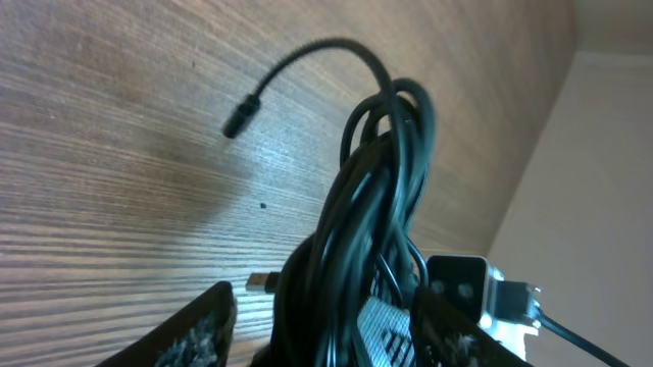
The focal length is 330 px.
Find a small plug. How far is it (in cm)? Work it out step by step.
Location: (248, 107)
Opposite edges: (225, 136), (257, 96)
Span in pixels = √((257 - 225)² + (136 - 96)²) = 51 px
Physical span ≈ 3.4 cm
Distance from the camera = focal length × physical span / span in pixels = 330 × 3.4 / 51 = 22.0 cm
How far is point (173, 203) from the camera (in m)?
0.202
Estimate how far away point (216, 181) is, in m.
0.218
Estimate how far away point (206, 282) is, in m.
0.239
